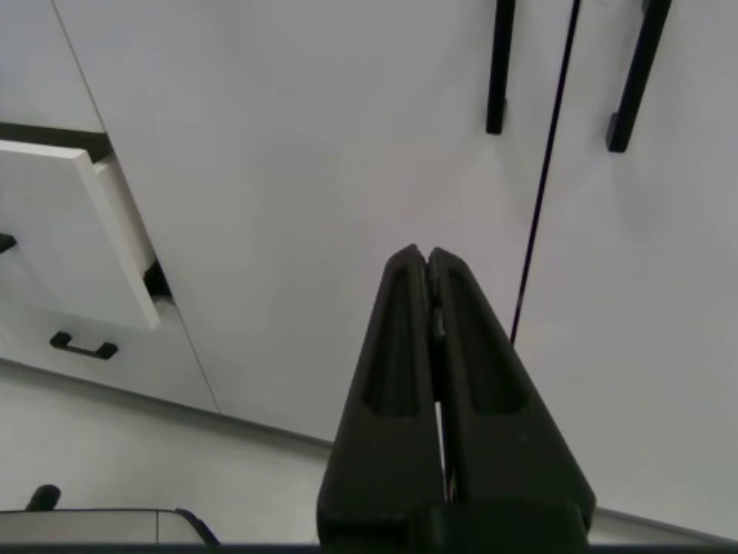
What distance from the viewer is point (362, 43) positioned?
327 mm

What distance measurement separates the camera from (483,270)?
0.41 m

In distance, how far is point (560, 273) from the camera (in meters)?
0.38

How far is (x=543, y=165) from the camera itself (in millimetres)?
324

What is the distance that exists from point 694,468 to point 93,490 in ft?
2.60

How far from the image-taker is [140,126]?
1.408ft

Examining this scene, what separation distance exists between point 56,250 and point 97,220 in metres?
0.10

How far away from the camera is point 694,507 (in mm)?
508

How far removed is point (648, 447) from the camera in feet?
1.55

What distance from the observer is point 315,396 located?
616mm

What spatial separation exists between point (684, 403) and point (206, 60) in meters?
0.48

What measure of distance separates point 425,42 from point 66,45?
0.29 metres

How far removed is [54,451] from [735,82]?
3.166ft

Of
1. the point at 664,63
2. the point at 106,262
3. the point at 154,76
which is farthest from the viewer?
the point at 106,262

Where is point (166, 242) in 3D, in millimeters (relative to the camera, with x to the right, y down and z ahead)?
(-203, -34, 514)

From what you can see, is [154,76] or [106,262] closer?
[154,76]

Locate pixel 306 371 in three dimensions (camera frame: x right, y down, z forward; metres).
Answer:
(-0.071, 0.112, 0.588)

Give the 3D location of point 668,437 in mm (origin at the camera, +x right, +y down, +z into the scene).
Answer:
(285, 153, 454)

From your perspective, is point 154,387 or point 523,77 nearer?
point 523,77

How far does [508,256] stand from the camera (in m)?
0.39

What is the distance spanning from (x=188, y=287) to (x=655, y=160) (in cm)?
45.8

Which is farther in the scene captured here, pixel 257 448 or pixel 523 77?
pixel 257 448

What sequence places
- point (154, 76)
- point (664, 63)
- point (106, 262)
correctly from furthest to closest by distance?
1. point (106, 262)
2. point (154, 76)
3. point (664, 63)
